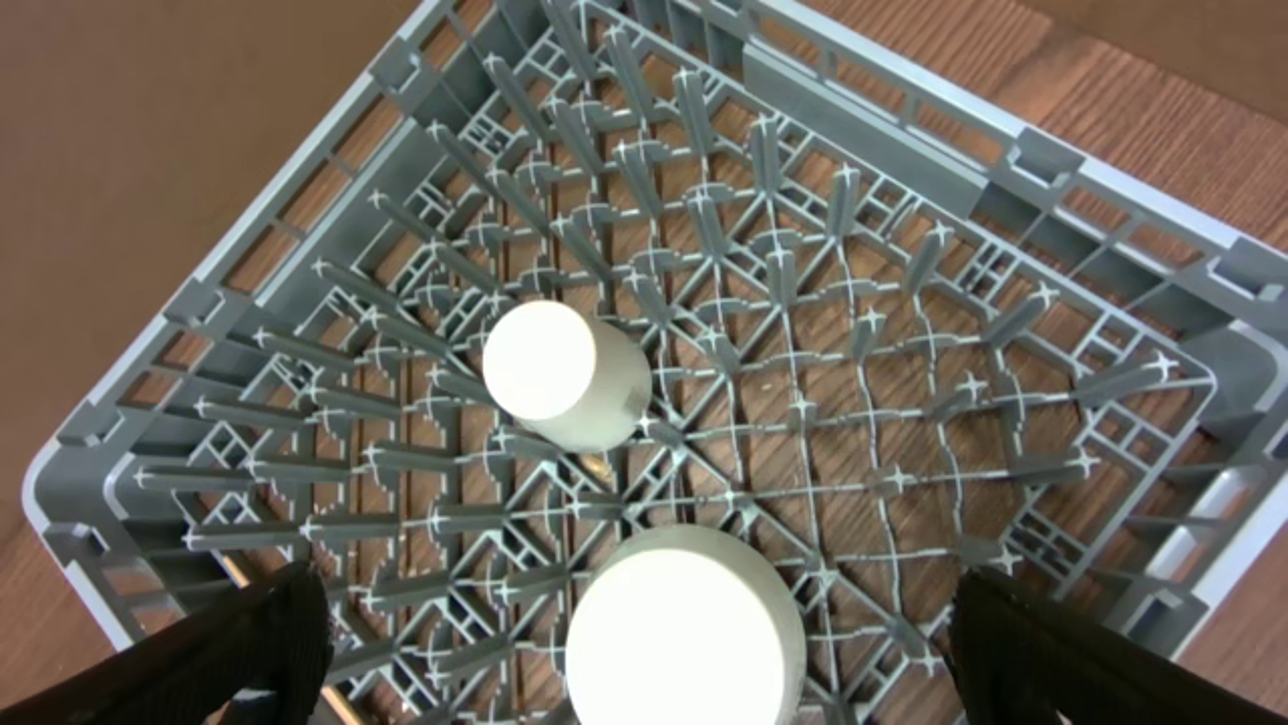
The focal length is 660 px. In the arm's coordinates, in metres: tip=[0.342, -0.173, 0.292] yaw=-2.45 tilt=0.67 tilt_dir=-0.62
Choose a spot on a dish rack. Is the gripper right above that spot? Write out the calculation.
Dish rack: pixel (958, 333)
Going straight down, the gripper lands at: (741, 531)
Error right in the picture ≈ 0.125 m
Error up in the picture ≈ 0.111 m
Picture right, in the arm's axes = (cos(yaw), sin(yaw)) = (cos(-2.45), sin(-2.45)) = (-0.770, -0.638)
Picture up, in the arm's axes = (-sin(yaw), cos(yaw)) = (0.638, -0.770)
Move = error right × picture right + error up × picture up = 0.125 × (-0.770, -0.638) + 0.111 × (0.638, -0.770) = (-0.025, -0.165) m
Goal = tip + move = (0.342, -0.173) + (-0.025, -0.165) = (0.317, -0.338) m
Distance to move = √((-0.025)² + (-0.165)²) = 0.167 m
Lined up (within 0.02 m)? 0.167 ≥ 0.02, so no
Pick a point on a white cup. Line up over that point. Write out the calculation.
White cup: pixel (566, 365)
Going straight down, the gripper lands at: (741, 531)
Error right in the picture ≈ -0.073 m
Error up in the picture ≈ 0.076 m
Picture right, in the arm's axes = (cos(yaw), sin(yaw)) = (cos(-2.45), sin(-2.45)) = (-0.770, -0.638)
Picture up, in the arm's axes = (-sin(yaw), cos(yaw)) = (0.638, -0.770)
Move = error right × picture right + error up × picture up = -0.073 × (-0.770, -0.638) + 0.076 × (0.638, -0.770) = (0.105, -0.012) m
Goal = tip + move = (0.342, -0.173) + (0.105, -0.012) = (0.447, -0.185) m
Distance to move = √(0.105² + (-0.012)²) = 0.106 m
Already lined up (within 0.02 m)? 0.106 ≥ 0.02, so no
